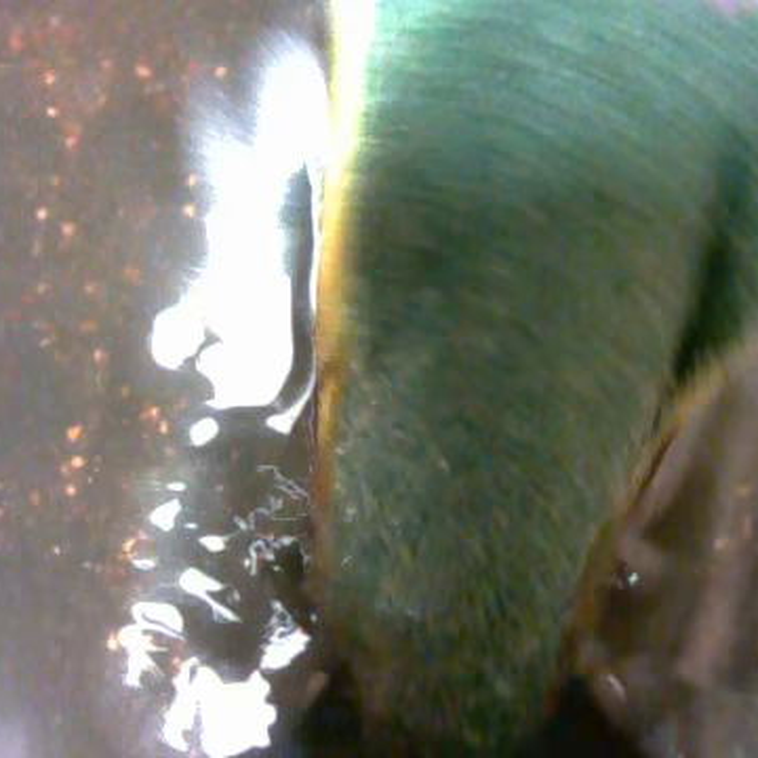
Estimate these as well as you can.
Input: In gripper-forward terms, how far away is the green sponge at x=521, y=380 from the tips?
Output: Approx. 0.5cm.
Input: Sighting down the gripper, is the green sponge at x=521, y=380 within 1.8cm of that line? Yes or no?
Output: no
